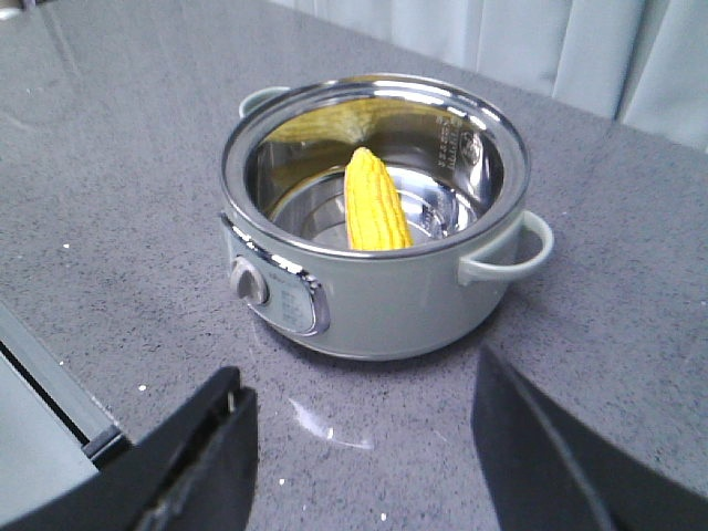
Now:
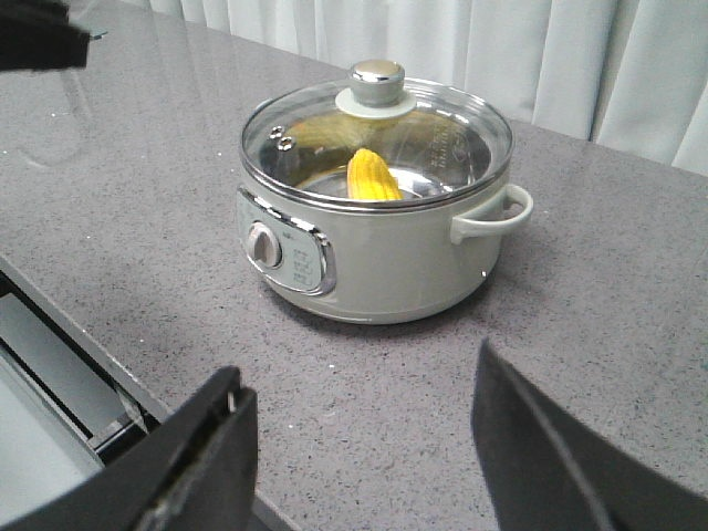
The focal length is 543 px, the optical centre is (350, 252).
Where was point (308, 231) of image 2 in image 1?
[295, 274]
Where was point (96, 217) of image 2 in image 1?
[75, 220]
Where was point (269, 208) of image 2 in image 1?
[252, 244]
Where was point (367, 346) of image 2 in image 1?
[366, 383]
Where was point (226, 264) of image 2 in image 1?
[214, 280]
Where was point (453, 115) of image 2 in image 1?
[466, 116]
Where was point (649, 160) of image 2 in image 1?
[681, 145]
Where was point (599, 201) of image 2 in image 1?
[623, 198]
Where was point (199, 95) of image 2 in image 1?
[186, 64]
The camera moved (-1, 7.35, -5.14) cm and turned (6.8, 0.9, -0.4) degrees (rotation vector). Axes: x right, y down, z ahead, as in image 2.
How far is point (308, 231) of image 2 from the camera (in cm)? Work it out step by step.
In image 1: (295, 274)
Lens distortion: small
Corrected for the turn = (295, 274) rotated by (-6.8, -0.9, 0.4) degrees = (285, 339)
Shift in y = 339 − 231 = 108 px
Pixels from centre = 339 − 252 = 87 px
Depth = (focal length × move down − pixels from centre × move ahead) ÷ shift = (543 × 7.35 − 87 × (-5.14)) ÷ 108 = (3991.05 − (-447.18)) ÷ 108 = 4438.23 ÷ 108 = 41.1 cm
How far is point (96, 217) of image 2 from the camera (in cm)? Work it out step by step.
In image 1: (75, 220)
Lens distortion: small
Corrected for the turn = (75, 220) rotated by (-6.8, -0.9, 0.4) degrees = (64, 283)
Shift in y = 283 − 217 = 66 px
Pixels from centre = 283 − 252 = 31 px
Depth = (focal length × move down − pixels from centre × move ahead) ÷ shift = (543 × 7.35 − 31 × (-5.14)) ÷ 66 = (3991.05 − (-159.34)) ÷ 66 = 4150.39 ÷ 66 = 62.9 cm
